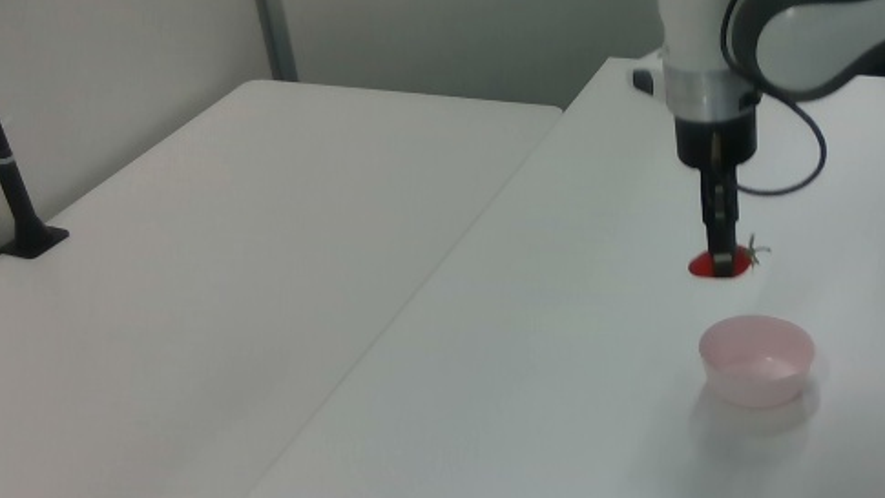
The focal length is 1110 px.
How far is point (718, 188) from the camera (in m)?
1.029
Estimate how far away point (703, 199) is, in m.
1.055
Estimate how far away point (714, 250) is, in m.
1.057
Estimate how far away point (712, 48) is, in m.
0.938
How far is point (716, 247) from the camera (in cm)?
105.5
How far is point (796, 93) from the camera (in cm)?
85.8
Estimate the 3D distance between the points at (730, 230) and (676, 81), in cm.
14.8
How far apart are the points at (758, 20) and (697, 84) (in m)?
0.131
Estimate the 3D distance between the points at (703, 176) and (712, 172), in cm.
5.4
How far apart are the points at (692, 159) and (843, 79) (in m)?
0.198
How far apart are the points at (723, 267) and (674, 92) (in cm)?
19.0
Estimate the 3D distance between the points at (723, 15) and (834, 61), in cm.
12.8
